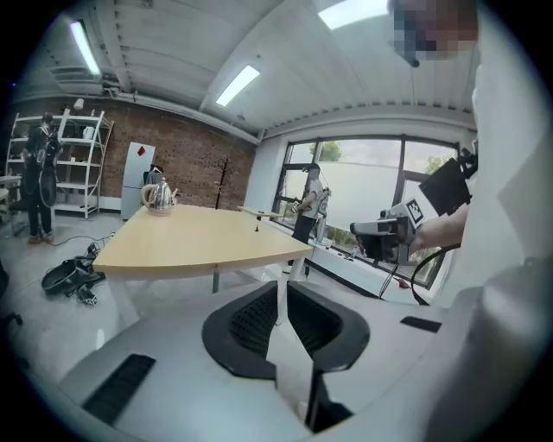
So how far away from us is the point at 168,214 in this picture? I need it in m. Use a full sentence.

The distance between the lens and the point at 168,214 is 0.674 m.

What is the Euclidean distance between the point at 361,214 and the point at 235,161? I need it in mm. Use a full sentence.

The point at 235,161 lies at a distance from the point at 361,214 of about 3294 mm.

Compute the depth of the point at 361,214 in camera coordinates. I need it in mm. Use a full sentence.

The camera sees the point at 361,214 at a depth of 1925 mm.

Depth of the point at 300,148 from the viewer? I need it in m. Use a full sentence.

The point at 300,148 has a depth from the camera of 2.894 m.

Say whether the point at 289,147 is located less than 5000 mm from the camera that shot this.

Yes

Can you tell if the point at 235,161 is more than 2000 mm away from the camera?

Yes

